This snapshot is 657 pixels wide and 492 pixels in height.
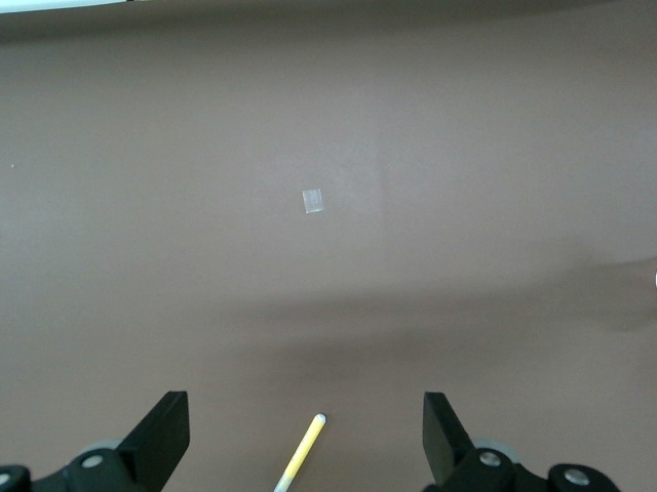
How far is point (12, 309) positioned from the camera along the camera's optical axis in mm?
565

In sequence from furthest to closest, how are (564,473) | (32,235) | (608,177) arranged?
(32,235) > (608,177) > (564,473)

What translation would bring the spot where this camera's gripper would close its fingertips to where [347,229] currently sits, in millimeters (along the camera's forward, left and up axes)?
(368, -31, 91)

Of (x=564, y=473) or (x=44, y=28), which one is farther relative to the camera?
(x=44, y=28)

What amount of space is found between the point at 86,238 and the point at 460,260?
515mm

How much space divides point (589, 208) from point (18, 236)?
30.70 inches

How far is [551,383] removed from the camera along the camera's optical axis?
534 millimetres

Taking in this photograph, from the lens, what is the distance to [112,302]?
0.56 m

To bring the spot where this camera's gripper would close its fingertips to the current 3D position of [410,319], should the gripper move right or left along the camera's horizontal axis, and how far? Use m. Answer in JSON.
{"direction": "right", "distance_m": 0.116}

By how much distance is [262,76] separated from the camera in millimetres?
523

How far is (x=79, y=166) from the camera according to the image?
0.54 meters

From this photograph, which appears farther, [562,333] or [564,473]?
[562,333]

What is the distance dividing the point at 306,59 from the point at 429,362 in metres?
0.44

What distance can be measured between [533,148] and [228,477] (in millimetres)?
617

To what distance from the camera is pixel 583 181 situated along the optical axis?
51.3 centimetres

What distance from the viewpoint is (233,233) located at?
54.1 centimetres

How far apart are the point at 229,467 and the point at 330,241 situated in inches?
14.00

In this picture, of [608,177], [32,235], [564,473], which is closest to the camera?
[564,473]

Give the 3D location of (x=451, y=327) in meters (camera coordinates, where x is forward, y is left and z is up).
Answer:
(0.535, -0.161, -0.104)

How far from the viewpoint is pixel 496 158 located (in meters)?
0.52

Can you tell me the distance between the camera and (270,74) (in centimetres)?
52.3

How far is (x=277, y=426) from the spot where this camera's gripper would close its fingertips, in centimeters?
44.0

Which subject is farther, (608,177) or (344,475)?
(344,475)

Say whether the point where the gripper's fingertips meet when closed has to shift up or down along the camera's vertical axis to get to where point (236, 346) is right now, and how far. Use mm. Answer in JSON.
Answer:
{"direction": "down", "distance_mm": 72}

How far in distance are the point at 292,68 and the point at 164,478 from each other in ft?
1.65

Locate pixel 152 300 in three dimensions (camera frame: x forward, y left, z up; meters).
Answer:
(0.553, 0.250, -0.070)

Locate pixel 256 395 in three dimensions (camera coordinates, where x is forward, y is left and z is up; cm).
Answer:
(55.6, 10.6, -20.3)
